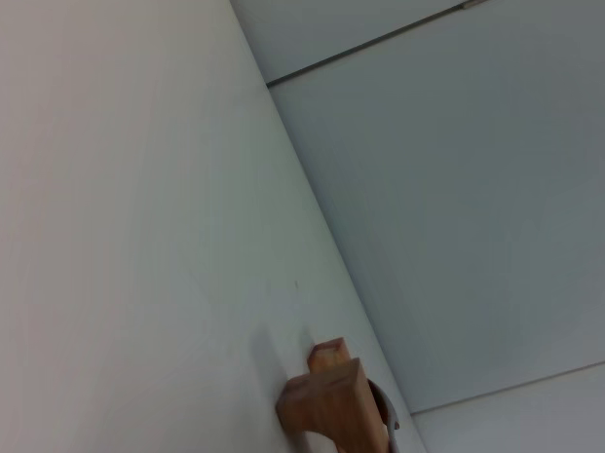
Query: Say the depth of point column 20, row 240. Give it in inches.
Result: Looks like 4.2 in.
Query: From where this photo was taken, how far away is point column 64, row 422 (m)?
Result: Close to 0.099 m.
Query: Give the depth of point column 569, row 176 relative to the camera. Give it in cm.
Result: 53.9 cm or so.
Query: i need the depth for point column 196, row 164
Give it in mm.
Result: I'd estimate 226 mm.
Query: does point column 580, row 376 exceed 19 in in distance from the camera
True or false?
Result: True.
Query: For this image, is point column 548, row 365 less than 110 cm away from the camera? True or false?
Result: True.
